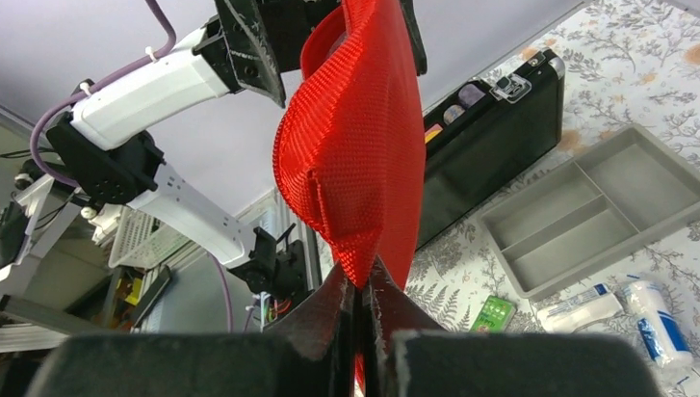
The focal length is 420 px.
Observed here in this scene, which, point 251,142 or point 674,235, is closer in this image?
point 674,235

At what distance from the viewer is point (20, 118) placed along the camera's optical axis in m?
0.802

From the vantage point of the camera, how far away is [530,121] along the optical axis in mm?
456

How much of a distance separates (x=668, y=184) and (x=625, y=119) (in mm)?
123

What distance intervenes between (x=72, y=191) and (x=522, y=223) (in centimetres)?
89.9

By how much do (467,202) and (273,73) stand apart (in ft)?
1.254

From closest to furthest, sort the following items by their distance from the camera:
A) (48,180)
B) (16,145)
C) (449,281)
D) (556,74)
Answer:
1. (556,74)
2. (449,281)
3. (48,180)
4. (16,145)

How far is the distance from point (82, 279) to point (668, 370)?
10.882ft

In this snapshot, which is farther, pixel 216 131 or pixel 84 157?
pixel 216 131

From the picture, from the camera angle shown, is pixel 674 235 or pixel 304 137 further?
pixel 674 235

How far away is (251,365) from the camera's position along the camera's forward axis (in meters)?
0.032

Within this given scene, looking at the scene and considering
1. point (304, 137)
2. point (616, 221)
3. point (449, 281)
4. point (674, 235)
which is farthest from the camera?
point (449, 281)

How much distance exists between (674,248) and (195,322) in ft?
2.884

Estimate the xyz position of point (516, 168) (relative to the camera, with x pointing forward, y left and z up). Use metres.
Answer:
(0.560, -0.227, 0.041)

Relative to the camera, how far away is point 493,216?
23.00 inches

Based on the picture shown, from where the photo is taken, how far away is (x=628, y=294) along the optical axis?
0.425 m

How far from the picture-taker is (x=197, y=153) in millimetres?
925

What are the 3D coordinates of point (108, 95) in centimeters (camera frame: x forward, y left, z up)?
(44.2, 25.3, 10.7)

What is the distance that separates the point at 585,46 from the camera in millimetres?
675

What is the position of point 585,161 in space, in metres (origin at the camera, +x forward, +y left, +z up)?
(0.545, -0.316, 0.050)

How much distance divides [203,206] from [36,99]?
1.477 feet

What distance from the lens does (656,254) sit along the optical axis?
1.482 ft

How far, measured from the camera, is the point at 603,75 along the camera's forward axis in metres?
0.624
